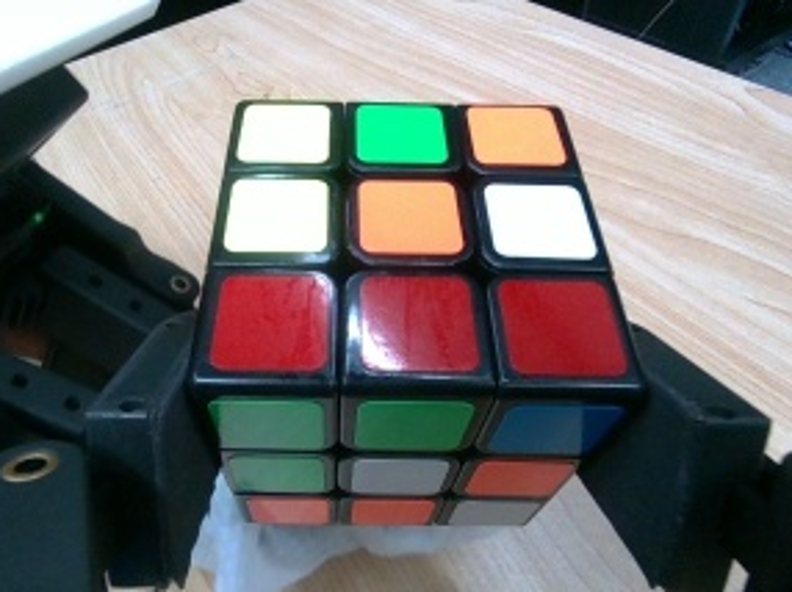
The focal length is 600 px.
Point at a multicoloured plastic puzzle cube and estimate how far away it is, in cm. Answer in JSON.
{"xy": [414, 361], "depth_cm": 6.6}
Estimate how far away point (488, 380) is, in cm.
6.5
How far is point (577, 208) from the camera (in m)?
0.08
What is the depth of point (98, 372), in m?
0.14
